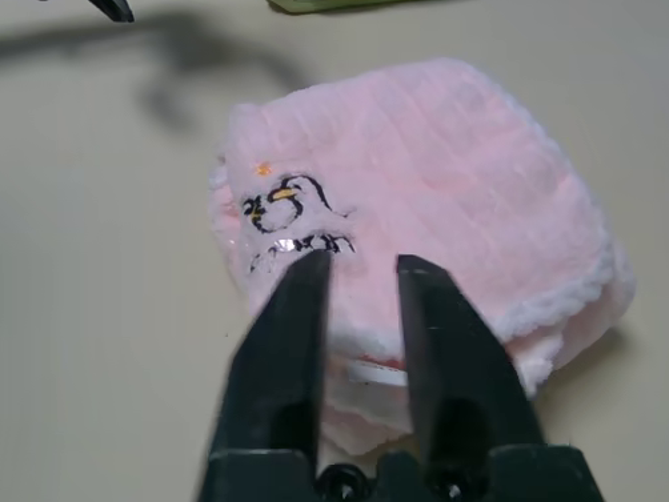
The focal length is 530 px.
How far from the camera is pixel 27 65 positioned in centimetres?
33.6

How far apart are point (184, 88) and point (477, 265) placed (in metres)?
0.23

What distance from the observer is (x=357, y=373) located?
0.14 metres

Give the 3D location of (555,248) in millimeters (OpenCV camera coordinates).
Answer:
(76, -1, 182)

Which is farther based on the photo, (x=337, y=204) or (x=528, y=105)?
(x=528, y=105)

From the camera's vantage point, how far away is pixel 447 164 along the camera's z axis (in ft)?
0.70

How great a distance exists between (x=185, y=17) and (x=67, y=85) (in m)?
0.13

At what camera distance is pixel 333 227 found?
19.1cm

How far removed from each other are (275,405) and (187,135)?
23.8 centimetres

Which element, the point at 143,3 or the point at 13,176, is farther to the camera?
the point at 143,3

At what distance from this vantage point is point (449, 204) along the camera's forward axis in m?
0.20

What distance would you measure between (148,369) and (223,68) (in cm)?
23.4

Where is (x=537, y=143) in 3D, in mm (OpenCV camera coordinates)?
(81, -43, 210)

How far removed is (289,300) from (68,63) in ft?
1.06

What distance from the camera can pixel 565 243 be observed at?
0.18 m

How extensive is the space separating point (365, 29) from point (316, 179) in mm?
245

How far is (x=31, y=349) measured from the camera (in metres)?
0.18

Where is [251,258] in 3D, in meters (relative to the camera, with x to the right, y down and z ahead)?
(-0.030, 0.003, 0.188)

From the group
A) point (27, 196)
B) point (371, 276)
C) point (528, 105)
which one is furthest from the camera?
point (528, 105)

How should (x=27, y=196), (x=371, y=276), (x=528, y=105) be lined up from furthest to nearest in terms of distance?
(x=528, y=105), (x=27, y=196), (x=371, y=276)

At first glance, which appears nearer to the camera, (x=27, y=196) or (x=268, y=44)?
(x=27, y=196)

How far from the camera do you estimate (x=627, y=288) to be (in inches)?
7.35

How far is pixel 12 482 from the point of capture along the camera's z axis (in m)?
0.15
